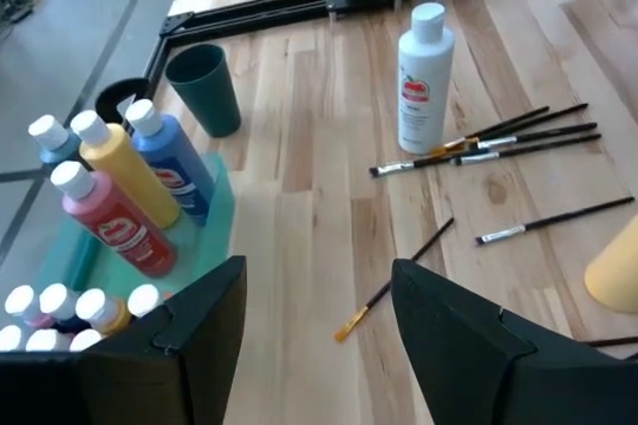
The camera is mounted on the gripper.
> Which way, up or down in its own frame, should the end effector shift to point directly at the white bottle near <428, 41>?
up
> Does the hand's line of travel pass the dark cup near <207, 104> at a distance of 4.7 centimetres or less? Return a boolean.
false
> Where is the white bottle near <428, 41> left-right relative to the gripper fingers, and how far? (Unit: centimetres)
11 centimetres right
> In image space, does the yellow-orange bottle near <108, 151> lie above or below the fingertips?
above
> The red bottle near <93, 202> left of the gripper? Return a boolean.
true
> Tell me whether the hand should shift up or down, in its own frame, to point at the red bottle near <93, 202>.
down
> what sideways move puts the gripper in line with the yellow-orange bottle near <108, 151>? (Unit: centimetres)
18 centimetres left
